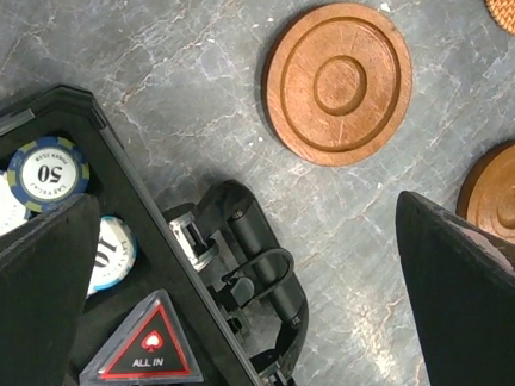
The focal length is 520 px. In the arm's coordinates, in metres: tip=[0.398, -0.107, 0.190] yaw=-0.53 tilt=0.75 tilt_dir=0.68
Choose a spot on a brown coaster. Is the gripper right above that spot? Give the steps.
Brown coaster: pixel (339, 64)
Going straight down, the gripper lands at: (156, 118)
Offset right in the image ≈ 0.123 m
Offset up in the image ≈ 0.030 m
Image right, in the arm's axes = (cos(yaw), sin(yaw)) = (cos(-0.53), sin(-0.53)) = (0.863, -0.506)
Image up, in the arm's axes = (-sin(yaw), cos(yaw)) = (0.506, 0.863)
Move = offset right × image right + offset up × image up = 0.123 × (0.863, -0.506) + 0.030 × (0.506, 0.863) = (0.121, -0.036) m
Target = tip + move = (0.398, -0.107) + (0.121, -0.036) = (0.519, -0.143) m
Distance to move = √(0.121² + (-0.036)²) = 0.126 m
Lined up (within 0.02 m)? 0.126 ≥ 0.02, so no
